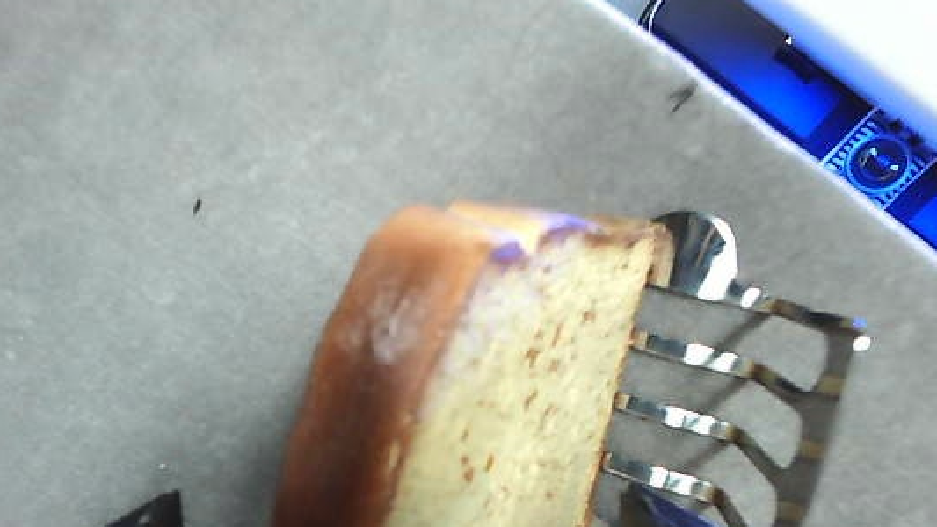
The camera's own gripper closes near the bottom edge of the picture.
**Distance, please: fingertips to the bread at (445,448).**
It's 15 millimetres.

